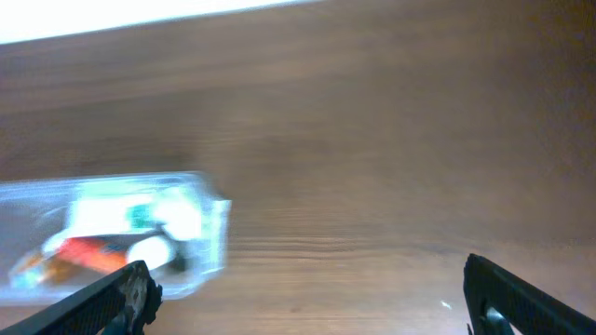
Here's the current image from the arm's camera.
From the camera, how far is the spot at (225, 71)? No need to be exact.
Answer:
19 in
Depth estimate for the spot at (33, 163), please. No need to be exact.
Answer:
19 in
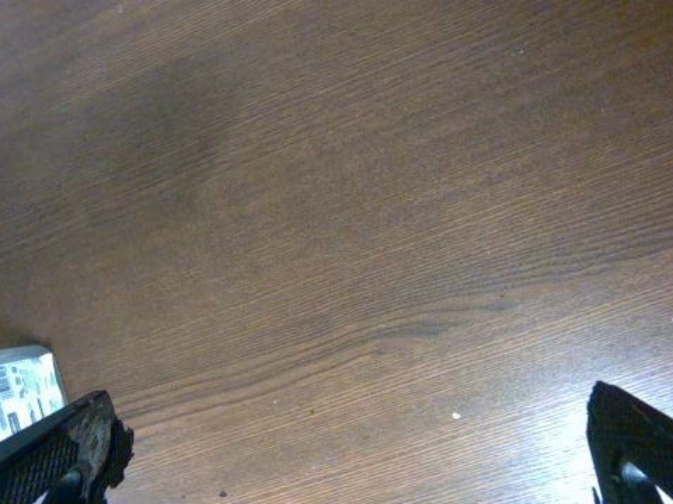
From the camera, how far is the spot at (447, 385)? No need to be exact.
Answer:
13 in
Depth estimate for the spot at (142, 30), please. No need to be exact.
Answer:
15 in
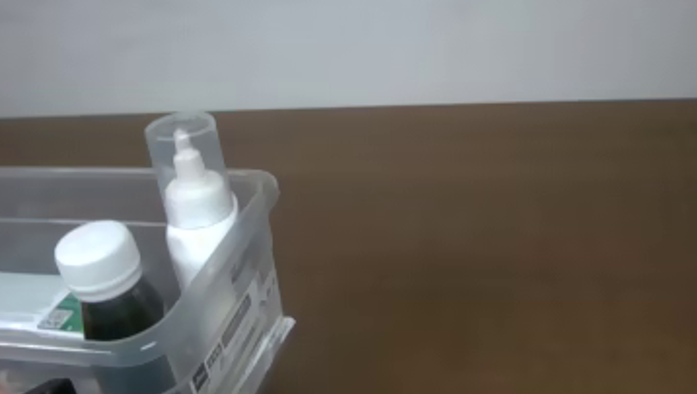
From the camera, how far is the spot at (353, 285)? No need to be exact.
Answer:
16 in
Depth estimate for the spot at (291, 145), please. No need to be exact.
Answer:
23 in
